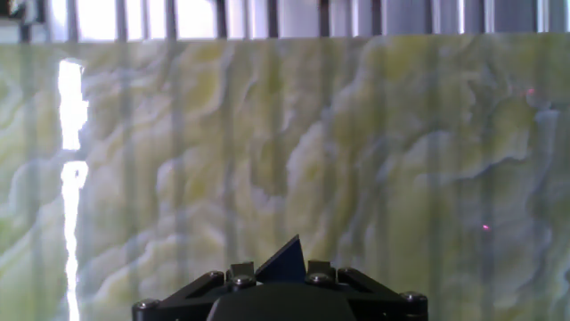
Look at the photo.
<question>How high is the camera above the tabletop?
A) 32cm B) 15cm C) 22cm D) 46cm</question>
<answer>A</answer>
